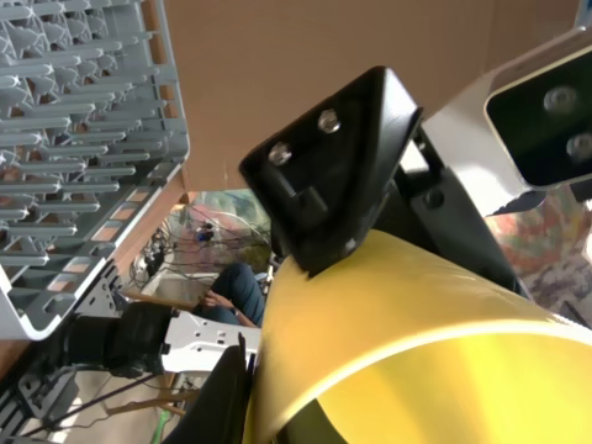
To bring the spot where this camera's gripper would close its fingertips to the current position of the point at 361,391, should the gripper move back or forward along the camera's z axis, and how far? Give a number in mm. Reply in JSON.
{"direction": "forward", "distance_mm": 25}

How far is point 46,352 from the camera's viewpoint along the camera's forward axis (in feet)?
1.48

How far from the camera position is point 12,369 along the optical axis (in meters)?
0.43

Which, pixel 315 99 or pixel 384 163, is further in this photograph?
pixel 315 99

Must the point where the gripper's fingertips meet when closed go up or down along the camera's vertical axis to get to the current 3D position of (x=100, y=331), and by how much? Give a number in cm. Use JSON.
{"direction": "down", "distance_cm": 10.1}

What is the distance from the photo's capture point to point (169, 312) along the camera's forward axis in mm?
480

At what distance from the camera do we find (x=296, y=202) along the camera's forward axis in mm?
116

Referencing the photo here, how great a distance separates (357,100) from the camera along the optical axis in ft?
0.42

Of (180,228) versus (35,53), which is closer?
(35,53)

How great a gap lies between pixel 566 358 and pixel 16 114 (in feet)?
1.68

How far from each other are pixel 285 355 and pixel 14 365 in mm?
504

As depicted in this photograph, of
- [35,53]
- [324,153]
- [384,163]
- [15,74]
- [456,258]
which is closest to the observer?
[384,163]

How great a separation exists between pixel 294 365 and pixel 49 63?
19.96 inches

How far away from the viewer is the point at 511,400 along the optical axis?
0.10 m

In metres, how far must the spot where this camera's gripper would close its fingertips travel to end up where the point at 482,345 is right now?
0.06

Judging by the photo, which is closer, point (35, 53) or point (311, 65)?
point (35, 53)

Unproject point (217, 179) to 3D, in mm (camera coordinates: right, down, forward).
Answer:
(-195, -105, 978)

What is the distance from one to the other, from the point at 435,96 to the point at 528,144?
725 millimetres

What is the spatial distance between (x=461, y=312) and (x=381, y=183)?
0.05 metres

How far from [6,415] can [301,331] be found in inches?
19.78

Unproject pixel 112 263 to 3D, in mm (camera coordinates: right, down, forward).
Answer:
(-282, 63, 592)

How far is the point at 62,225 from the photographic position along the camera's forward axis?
0.43 metres

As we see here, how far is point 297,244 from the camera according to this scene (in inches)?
3.90

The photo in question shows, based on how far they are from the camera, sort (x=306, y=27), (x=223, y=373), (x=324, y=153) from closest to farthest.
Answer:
(x=223, y=373)
(x=324, y=153)
(x=306, y=27)

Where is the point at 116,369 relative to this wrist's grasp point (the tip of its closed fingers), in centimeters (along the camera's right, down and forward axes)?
(-20.3, 14.1, 36.1)

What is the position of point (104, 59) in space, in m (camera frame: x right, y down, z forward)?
(-0.292, -0.247, 0.584)

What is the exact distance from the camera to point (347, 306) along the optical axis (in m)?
0.07
